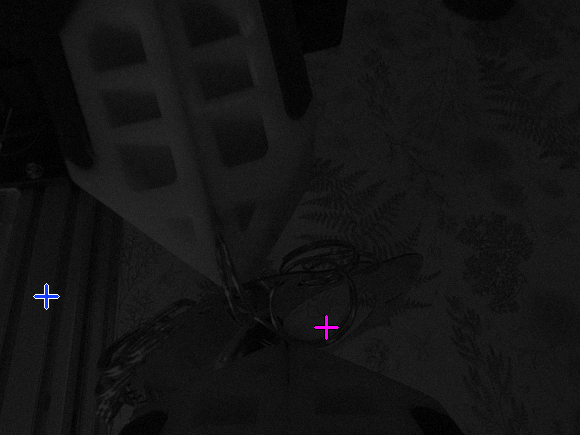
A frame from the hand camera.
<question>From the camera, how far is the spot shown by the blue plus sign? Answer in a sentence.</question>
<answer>The spot shown by the blue plus sign lies at roughly 0.279 metres from the camera.</answer>
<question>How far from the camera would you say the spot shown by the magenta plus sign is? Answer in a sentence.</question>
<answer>Measured from the camera, the spot shown by the magenta plus sign is 0.273 metres away.</answer>
